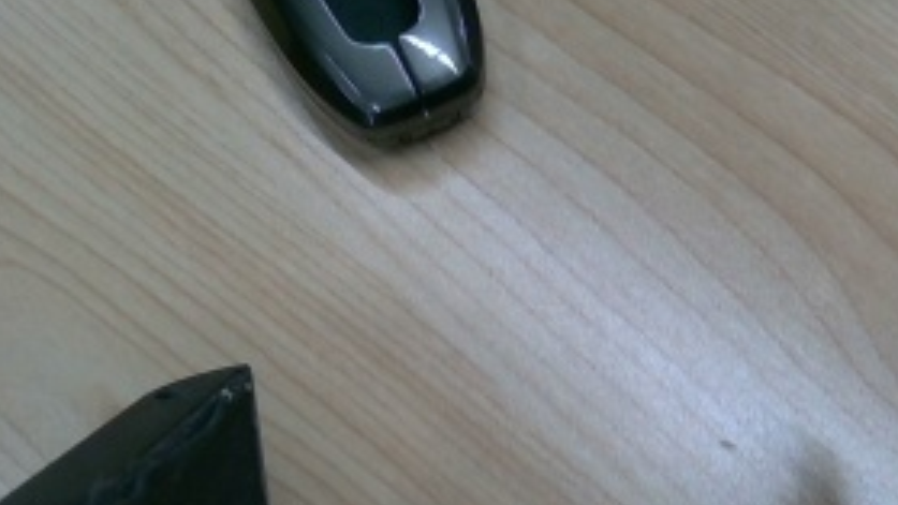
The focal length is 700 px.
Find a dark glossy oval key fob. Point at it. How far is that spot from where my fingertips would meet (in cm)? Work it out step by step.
Where the fingertips would meet: at (598, 387), depth ≈ 11.2 cm
Dark glossy oval key fob: at (374, 27), depth ≈ 12.6 cm
Ahead = object depth - fingertip depth = 12.6 - 11.2 = 1.4 cm
Right of the fingertips ≈ -3.9 cm
Down from the fingertips ≈ -6.4 cm
Distance = √(ahead² + right² + down²) = √(1.4² + (-3.9)² + (-6.4)²) = 7.6 cm
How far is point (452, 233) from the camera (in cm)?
13.1
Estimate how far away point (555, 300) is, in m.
0.127
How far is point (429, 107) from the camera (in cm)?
12.6
